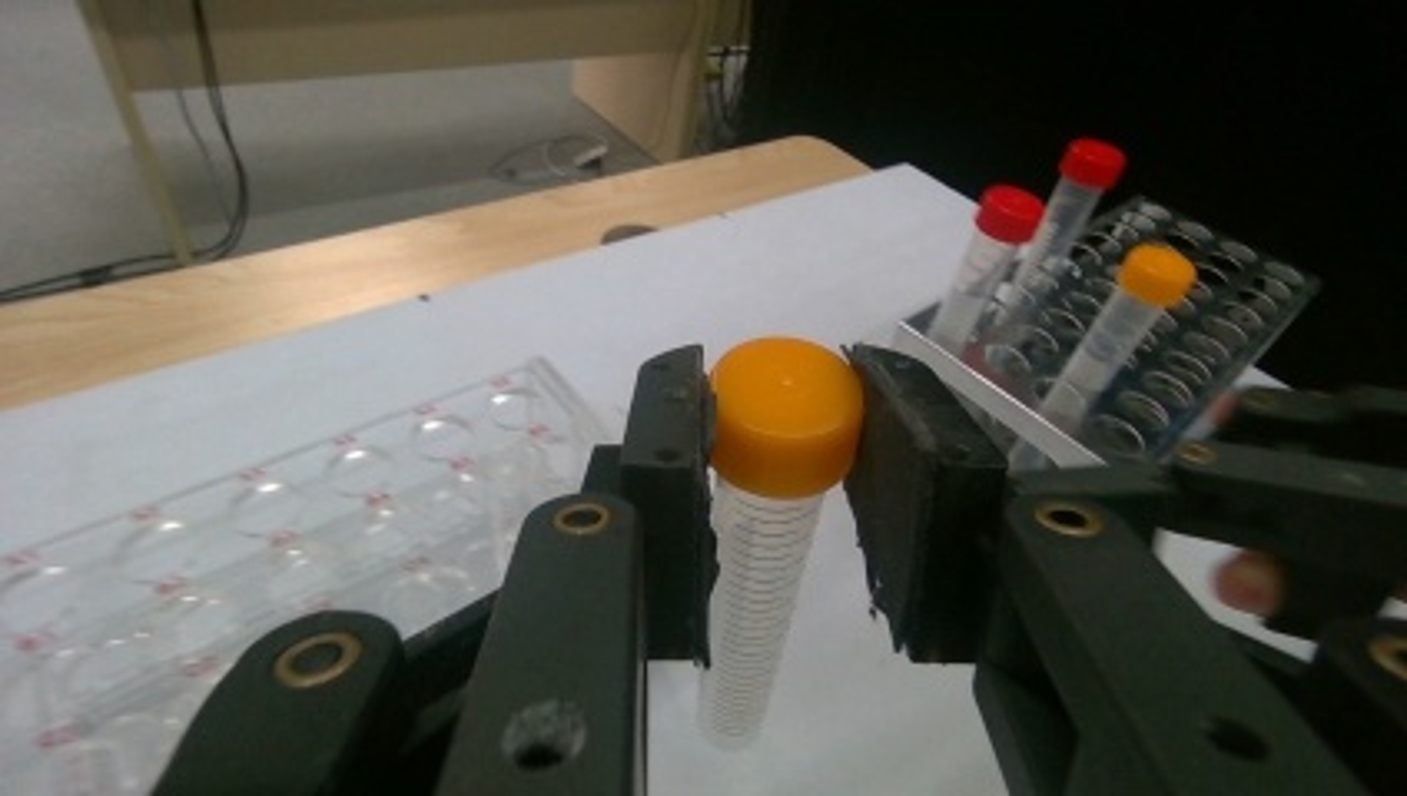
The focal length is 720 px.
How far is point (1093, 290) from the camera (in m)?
0.329
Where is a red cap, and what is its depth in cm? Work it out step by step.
Location: (1010, 213)
Endpoints: (983, 203), (1032, 224)
Size in pixels = sqrt((1032 - 983)**2 + (224 - 203)**2) = 53 px
Physical size ~ 1.7 cm
Distance from the camera = focal length * physical size / size in pixels = 720 * 1.7 / 53 = 23.1 cm
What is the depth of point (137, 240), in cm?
144.0
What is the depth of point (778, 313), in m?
0.404
